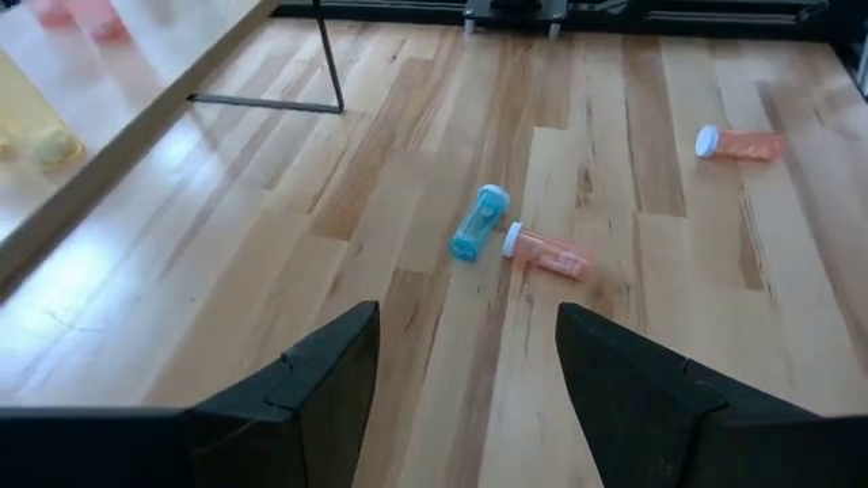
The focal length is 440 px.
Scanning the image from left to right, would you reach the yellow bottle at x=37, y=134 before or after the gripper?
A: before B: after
A

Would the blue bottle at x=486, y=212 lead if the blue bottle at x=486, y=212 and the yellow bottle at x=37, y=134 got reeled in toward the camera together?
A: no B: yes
A

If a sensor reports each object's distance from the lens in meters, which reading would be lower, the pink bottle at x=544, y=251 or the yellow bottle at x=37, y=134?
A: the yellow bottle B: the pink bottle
A

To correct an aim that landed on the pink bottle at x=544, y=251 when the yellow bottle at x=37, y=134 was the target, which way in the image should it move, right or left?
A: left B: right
A

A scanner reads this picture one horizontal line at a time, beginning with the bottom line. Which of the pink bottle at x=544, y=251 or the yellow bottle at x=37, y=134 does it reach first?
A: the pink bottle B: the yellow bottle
A

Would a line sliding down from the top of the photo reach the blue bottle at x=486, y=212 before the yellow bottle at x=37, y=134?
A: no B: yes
A

